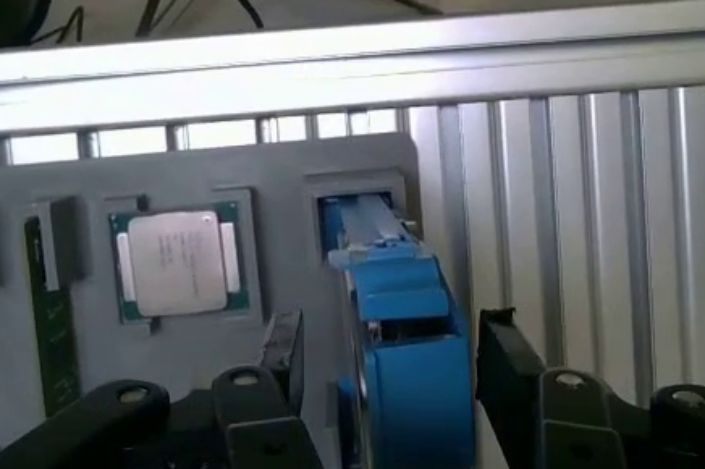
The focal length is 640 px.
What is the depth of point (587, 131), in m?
0.29
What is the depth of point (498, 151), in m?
0.29
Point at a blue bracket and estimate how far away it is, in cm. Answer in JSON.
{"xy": [414, 335], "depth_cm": 13.2}
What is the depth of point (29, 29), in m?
1.09
